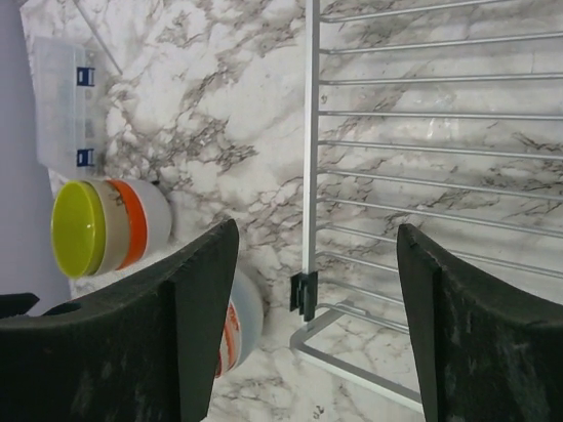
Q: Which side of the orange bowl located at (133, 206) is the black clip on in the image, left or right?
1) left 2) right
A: 2
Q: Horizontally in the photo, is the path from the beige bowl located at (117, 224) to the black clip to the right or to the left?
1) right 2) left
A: 1
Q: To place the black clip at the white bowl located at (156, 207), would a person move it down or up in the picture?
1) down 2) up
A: 2
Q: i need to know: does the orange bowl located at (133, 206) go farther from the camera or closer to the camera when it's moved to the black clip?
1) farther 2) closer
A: 2
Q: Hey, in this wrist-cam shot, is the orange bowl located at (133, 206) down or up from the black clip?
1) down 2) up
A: 2
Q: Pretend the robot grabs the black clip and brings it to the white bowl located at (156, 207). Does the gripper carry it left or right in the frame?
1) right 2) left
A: 2
